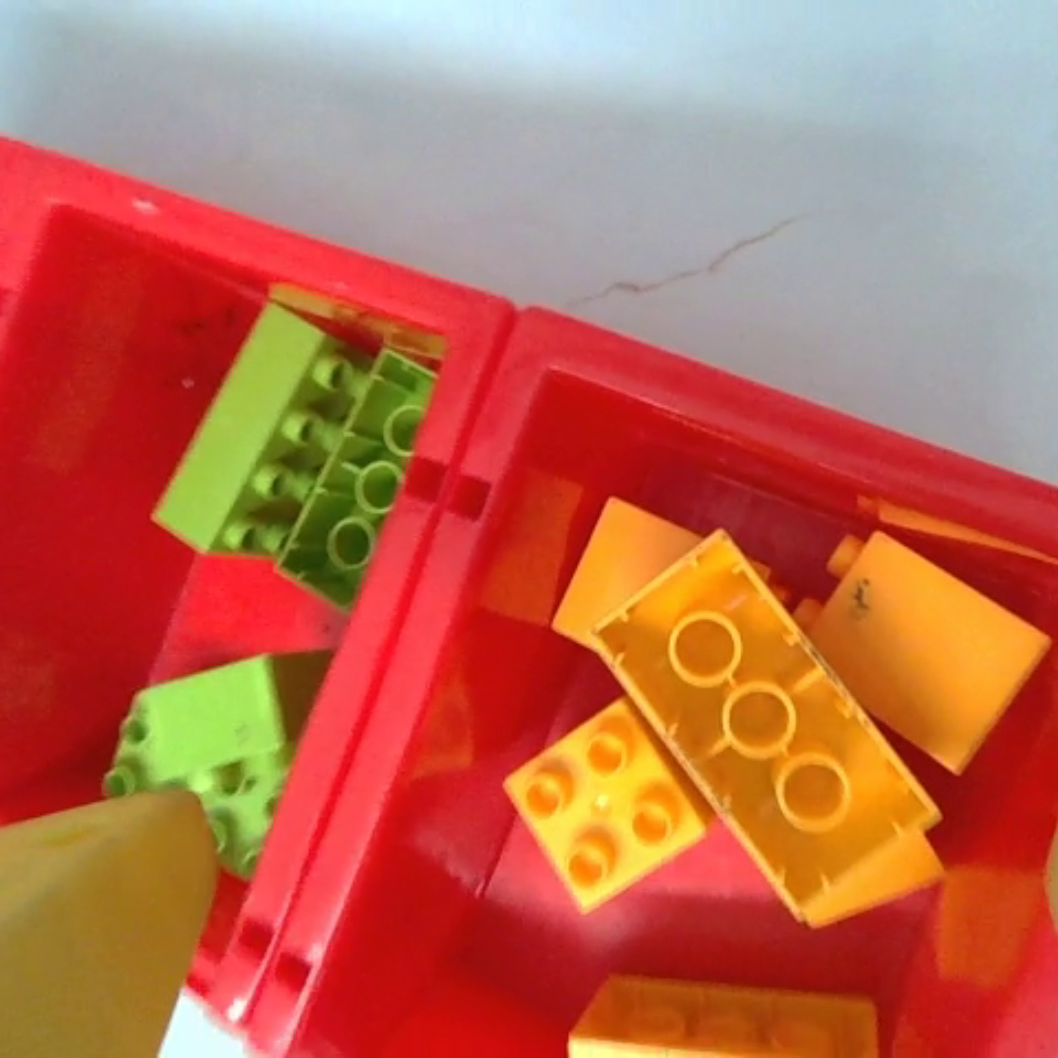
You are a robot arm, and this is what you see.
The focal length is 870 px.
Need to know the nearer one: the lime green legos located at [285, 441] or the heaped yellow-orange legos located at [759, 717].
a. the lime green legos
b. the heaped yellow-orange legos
b
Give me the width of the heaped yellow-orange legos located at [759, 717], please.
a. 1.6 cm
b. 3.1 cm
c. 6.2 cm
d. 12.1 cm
b
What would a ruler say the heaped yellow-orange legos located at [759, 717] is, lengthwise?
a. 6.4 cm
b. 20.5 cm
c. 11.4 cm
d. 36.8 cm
a
